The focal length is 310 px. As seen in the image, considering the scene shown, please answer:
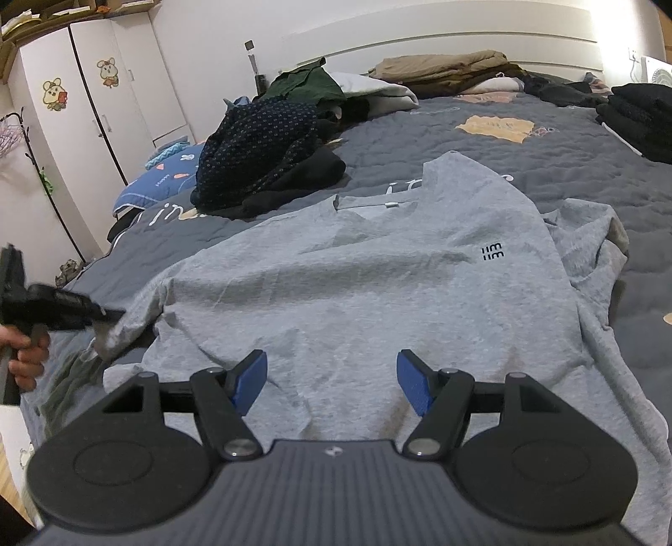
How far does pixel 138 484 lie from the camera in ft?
0.123

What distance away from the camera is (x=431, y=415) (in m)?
0.067

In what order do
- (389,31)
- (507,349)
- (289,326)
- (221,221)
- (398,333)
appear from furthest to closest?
(389,31), (221,221), (289,326), (398,333), (507,349)

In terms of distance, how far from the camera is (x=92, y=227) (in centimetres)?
154.9

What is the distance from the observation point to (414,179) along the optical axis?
0.459 meters

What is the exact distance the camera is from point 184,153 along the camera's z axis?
1055mm

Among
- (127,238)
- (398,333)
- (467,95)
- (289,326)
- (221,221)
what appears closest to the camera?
(398,333)

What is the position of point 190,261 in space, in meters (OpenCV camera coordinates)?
(-0.185, -0.026, 0.379)

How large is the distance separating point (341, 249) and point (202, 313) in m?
0.162

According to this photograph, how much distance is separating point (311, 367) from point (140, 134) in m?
2.335

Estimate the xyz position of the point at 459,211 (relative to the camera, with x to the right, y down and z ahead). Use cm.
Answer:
(14.2, -7.8, 32.3)

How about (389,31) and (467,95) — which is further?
(389,31)

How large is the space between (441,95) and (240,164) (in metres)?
1.005

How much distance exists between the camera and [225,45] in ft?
5.291

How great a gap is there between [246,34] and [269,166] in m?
1.779

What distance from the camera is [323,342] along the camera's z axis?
245 millimetres

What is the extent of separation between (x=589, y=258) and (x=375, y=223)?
246 mm

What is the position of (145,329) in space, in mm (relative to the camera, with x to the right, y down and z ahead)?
(-226, 58, 327)

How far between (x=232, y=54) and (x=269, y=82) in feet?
1.256

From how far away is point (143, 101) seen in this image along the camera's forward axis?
5.645ft

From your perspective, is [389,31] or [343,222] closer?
[343,222]

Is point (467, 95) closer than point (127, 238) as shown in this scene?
No

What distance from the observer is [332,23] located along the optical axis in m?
1.293
